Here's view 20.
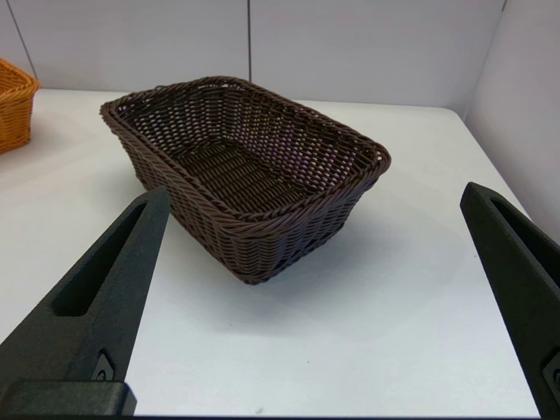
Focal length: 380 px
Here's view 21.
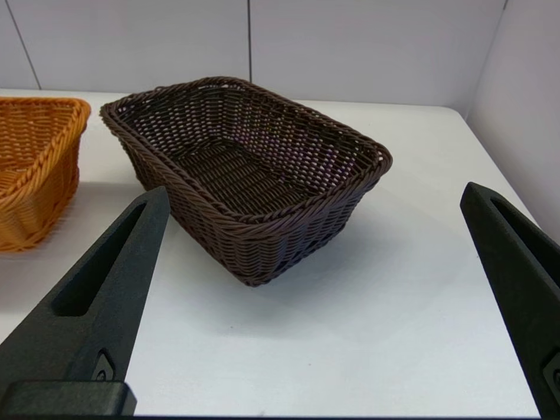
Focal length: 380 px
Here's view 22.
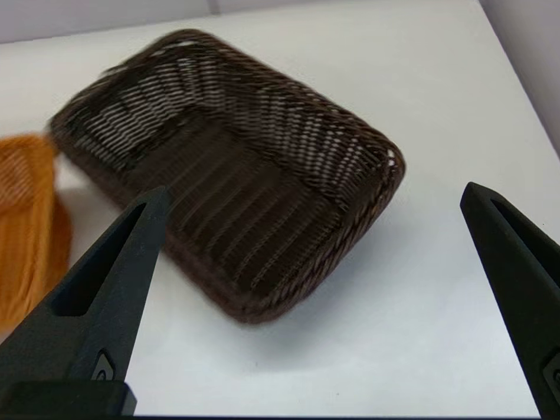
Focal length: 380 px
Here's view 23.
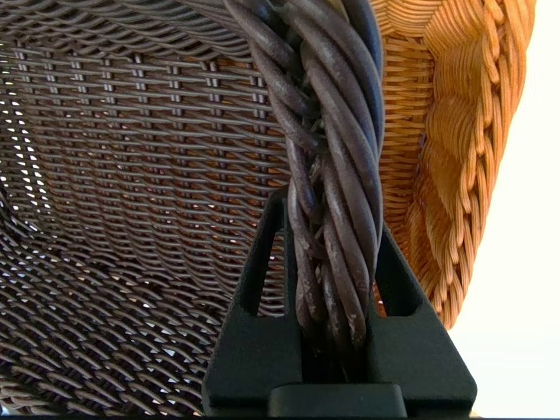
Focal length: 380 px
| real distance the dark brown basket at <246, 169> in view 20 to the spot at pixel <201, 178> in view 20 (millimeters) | 64 |
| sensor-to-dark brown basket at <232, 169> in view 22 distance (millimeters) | 467 |
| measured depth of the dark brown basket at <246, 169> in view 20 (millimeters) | 529 |
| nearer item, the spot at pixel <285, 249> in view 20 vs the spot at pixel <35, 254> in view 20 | spot at pixel <285, 249> in view 20 |
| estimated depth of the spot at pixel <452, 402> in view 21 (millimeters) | 294 |
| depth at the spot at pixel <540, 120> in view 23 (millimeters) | 302 |
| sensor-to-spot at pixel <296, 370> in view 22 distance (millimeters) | 366 |
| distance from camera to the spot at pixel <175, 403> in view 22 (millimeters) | 363 |
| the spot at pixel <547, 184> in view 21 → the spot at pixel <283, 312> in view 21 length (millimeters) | 417 |
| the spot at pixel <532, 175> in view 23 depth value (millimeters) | 319 |
